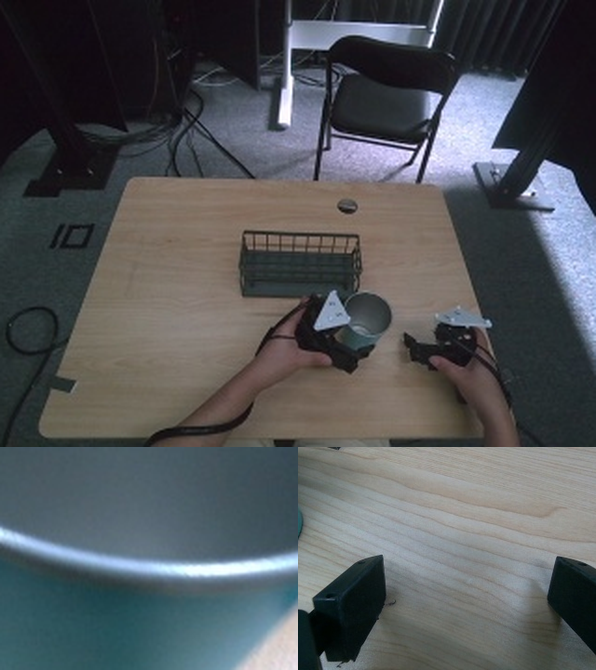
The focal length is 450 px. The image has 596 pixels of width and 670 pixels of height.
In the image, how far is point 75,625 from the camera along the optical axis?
59mm

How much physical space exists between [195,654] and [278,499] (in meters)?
0.053

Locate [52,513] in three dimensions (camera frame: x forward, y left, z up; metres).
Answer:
(0.131, 0.029, 0.013)

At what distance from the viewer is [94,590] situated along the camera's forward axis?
0.052 metres

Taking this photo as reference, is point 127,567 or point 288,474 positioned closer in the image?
point 127,567

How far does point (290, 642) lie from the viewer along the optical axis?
7.27 inches

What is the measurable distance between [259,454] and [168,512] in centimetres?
3.2

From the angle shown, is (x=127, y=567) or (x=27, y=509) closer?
(x=127, y=567)

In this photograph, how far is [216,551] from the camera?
128 mm

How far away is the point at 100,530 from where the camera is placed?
139 millimetres

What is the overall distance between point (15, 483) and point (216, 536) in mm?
56

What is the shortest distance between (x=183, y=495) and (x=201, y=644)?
69 mm

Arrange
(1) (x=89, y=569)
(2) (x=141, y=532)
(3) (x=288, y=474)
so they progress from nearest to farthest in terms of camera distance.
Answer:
(1) (x=89, y=569), (3) (x=288, y=474), (2) (x=141, y=532)

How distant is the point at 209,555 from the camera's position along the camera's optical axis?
130 millimetres

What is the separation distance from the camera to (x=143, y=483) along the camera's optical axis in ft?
0.430

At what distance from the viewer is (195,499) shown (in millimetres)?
128

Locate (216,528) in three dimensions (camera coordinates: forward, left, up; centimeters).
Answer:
(12.6, -1.7, 0.8)

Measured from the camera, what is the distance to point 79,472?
128mm

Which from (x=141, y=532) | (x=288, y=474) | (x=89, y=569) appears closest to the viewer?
(x=89, y=569)

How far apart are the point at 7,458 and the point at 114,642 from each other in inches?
2.81

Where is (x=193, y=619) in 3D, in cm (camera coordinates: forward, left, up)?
(5.9, -0.5, -0.8)

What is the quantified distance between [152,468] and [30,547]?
84 mm

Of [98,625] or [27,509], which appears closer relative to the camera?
[98,625]
